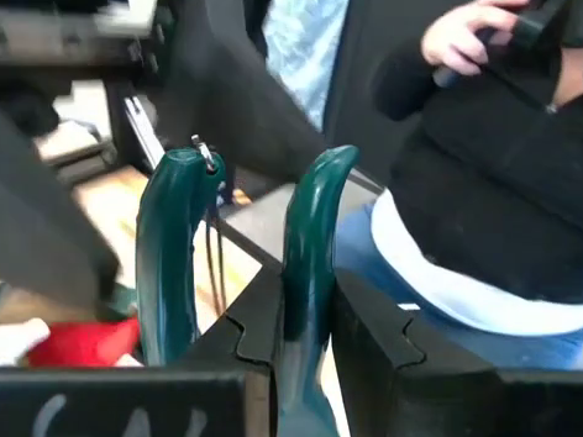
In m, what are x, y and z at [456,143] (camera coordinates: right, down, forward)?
(0.256, -0.116, 0.638)

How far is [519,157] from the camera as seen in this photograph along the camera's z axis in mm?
575

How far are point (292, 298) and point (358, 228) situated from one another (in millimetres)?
826

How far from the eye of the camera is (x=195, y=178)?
0.283ft

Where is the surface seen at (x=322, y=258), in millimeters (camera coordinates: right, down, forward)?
(7, 9, 90)

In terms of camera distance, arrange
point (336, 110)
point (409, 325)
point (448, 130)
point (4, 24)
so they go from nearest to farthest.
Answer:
point (409, 325) < point (4, 24) < point (448, 130) < point (336, 110)

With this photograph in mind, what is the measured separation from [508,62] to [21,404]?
65.6cm

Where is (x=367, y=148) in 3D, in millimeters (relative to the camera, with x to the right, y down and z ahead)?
(379, -350, 2044)

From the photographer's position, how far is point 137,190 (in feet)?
1.99

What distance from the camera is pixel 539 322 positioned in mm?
679

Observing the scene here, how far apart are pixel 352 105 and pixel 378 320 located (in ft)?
6.38

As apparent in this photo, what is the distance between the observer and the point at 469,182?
0.64 meters

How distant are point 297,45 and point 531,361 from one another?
1.55m

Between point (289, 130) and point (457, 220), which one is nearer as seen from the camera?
point (289, 130)

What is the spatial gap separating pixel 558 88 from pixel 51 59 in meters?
0.60

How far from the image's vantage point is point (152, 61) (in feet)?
0.45

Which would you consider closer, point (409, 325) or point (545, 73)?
point (409, 325)

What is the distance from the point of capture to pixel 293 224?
0.09 metres

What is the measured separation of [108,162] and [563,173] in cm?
66.4

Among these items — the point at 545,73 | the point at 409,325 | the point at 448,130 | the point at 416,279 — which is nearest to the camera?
the point at 409,325

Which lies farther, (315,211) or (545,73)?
(545,73)

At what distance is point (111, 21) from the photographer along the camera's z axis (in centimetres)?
12.3

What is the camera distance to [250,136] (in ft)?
0.39
